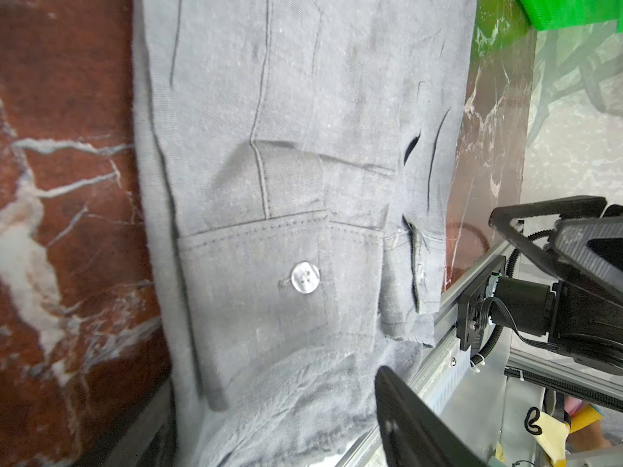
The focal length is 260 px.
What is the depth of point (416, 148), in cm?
18.1
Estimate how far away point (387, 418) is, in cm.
8.3
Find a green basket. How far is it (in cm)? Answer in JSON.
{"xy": [555, 20], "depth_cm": 38.2}
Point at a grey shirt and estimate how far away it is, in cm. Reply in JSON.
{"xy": [298, 107], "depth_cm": 11.2}
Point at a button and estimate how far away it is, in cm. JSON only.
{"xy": [306, 274], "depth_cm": 10.6}
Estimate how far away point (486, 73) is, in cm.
30.0
